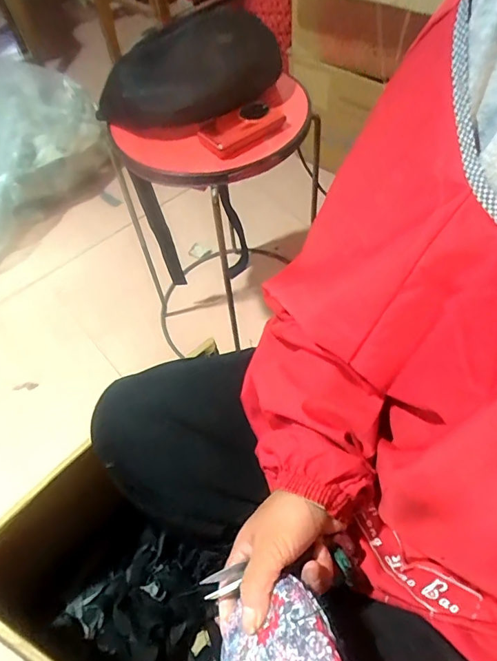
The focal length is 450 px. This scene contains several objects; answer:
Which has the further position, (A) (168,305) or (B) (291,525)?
(A) (168,305)

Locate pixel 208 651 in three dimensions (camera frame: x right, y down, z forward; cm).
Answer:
(-6.1, 49.4, 68.6)

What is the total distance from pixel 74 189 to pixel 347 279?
1.23m

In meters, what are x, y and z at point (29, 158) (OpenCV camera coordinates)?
(-0.575, -0.453, 1.170)

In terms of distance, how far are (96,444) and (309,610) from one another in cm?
28.5

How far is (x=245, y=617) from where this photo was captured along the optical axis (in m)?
0.32

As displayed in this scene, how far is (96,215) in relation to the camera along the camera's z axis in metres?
1.24

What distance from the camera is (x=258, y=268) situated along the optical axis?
3.613 feet

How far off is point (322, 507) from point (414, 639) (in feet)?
0.41

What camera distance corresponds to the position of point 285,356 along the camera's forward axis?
1.409 feet

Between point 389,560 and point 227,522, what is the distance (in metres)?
0.19

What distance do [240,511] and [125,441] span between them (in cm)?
15.1

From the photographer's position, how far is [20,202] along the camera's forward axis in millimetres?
1196

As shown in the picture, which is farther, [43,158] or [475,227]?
[43,158]

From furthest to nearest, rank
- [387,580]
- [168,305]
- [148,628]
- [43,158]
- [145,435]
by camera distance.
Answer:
[43,158] → [168,305] → [148,628] → [145,435] → [387,580]

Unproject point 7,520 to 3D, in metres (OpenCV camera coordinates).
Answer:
(-0.285, 0.225, 0.529)

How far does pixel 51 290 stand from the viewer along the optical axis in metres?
1.20

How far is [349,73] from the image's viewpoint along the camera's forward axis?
1080 millimetres

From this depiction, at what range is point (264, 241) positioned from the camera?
1.12m

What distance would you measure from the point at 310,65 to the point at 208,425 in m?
0.93

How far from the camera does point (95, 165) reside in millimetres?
1318

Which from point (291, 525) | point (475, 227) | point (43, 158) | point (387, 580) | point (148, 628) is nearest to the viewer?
point (475, 227)
